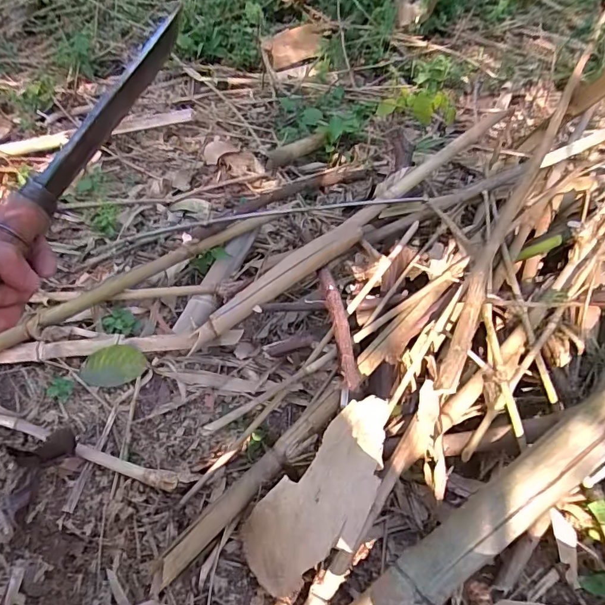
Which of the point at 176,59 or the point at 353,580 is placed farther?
the point at 176,59

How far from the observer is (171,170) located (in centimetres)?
112.3

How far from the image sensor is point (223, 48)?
1.576 m

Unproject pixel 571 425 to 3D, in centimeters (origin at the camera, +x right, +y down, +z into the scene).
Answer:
(30.3, 14.0, 52.5)

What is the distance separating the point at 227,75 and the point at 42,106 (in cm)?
55.4

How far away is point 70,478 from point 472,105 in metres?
1.491

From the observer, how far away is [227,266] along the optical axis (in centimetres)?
82.3

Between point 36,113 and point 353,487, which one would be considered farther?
point 36,113

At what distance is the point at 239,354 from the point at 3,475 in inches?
14.90

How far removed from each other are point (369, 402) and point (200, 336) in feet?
0.959

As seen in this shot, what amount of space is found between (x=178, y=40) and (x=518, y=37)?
1262mm

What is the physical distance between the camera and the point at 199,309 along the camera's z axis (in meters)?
0.769

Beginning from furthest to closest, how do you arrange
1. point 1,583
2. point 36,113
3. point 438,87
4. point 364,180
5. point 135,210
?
1. point 438,87
2. point 36,113
3. point 364,180
4. point 135,210
5. point 1,583

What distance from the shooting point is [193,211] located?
1002 mm

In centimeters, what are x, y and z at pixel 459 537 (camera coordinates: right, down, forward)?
(16.8, 25.4, 48.6)

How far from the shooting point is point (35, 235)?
0.960 feet

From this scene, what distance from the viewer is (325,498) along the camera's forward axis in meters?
0.510

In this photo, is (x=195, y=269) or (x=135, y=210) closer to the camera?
(x=195, y=269)

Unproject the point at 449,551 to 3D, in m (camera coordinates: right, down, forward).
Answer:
(0.156, 0.265, 0.480)

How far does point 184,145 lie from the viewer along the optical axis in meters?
1.216

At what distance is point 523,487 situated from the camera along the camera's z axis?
19.54 inches

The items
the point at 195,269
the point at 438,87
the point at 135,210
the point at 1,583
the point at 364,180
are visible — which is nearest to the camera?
the point at 1,583

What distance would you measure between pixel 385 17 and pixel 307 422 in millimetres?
1610
